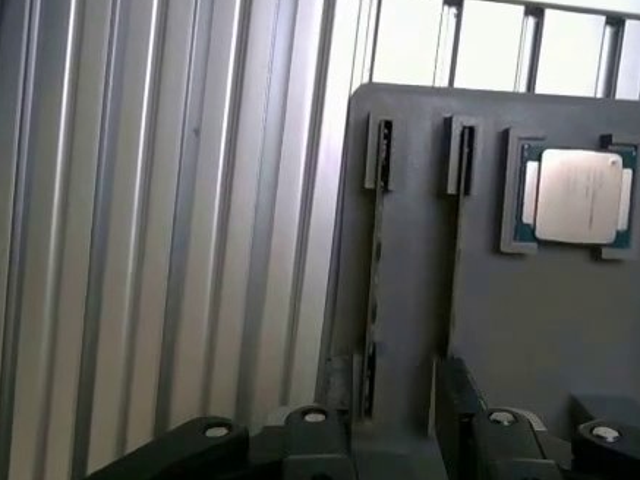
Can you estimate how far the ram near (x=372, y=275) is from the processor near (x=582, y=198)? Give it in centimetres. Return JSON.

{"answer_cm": 10.2}

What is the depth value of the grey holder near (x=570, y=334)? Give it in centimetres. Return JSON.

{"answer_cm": 27.6}

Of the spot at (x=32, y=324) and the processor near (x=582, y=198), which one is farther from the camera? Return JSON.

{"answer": "spot at (x=32, y=324)"}

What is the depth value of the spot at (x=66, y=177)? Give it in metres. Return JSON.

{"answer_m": 0.292}

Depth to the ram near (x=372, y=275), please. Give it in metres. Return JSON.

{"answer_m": 0.266}

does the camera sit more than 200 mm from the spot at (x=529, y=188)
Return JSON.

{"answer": true}

